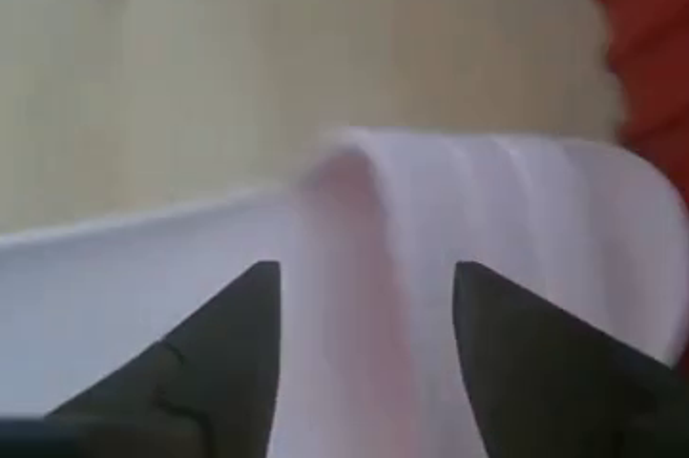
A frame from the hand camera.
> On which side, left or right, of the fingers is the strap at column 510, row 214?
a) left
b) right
b)
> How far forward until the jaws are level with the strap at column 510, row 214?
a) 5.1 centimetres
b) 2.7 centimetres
a)
